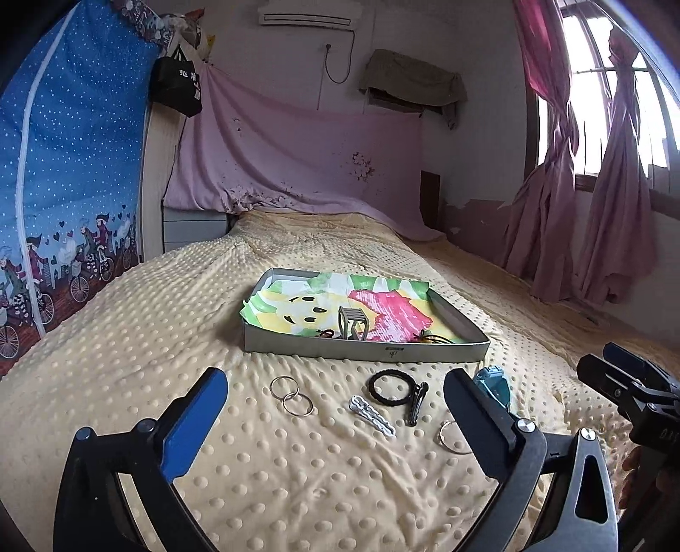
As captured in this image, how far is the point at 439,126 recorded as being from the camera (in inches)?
63.46

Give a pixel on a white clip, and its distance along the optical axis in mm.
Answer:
(372,415), 234 mm

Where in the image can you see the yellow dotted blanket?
(127,340)

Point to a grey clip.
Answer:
(352, 323)

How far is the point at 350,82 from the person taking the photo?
144.7cm

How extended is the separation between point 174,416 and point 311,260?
2.141 feet

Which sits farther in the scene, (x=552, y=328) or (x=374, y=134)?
(x=374, y=134)

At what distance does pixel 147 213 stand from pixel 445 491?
1.553 metres

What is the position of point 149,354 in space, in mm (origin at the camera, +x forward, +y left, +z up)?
(237, 211, -66)

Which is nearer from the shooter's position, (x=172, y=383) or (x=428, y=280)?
(x=172, y=383)

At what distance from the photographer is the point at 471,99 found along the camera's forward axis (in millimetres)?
1283

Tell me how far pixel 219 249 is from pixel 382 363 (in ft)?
1.769

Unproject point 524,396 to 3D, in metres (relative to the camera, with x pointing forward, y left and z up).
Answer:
(0.266, -0.254, -0.136)

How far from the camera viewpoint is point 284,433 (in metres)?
0.202

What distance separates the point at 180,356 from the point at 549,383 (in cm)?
61.9

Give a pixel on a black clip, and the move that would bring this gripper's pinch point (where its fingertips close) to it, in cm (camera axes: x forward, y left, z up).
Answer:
(416, 402), offset (11.5, -8.3, -7.5)

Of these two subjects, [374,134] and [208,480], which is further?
[374,134]

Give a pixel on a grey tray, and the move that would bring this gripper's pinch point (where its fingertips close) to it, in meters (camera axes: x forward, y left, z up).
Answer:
(365,353), offset (0.172, -0.035, -0.032)

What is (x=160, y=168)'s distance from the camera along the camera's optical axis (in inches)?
43.11

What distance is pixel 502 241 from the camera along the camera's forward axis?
1.176 meters

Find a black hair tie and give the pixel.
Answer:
(389,386)

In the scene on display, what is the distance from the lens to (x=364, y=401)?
0.797 feet

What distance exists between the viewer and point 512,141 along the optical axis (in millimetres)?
1013
